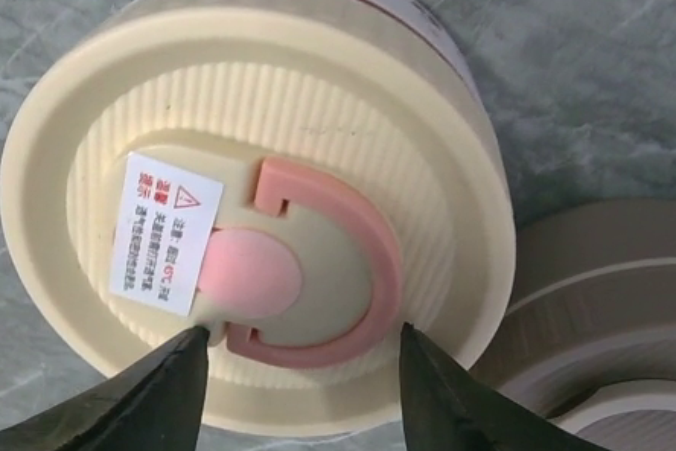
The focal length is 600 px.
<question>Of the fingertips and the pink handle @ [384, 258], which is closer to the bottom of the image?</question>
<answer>the fingertips</answer>
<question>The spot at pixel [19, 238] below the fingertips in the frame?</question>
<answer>no</answer>
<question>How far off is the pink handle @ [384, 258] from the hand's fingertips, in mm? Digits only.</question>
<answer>34</answer>
